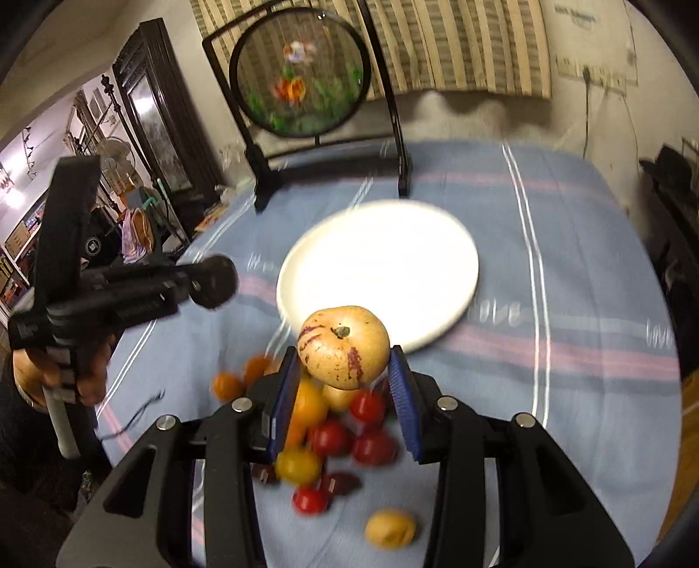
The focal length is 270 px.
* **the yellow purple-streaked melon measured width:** 4 cm.
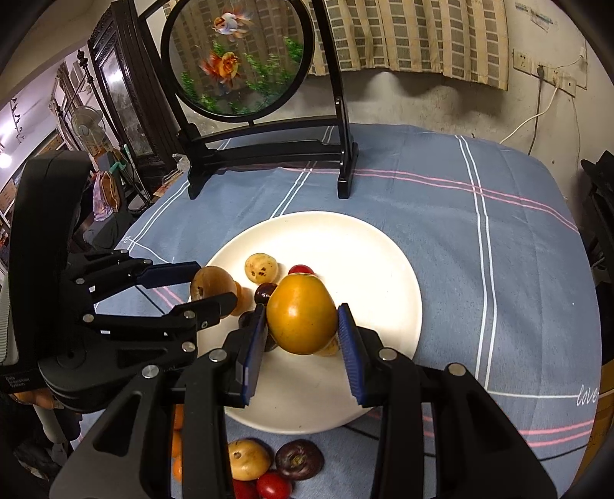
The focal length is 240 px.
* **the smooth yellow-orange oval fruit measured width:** 3 cm.
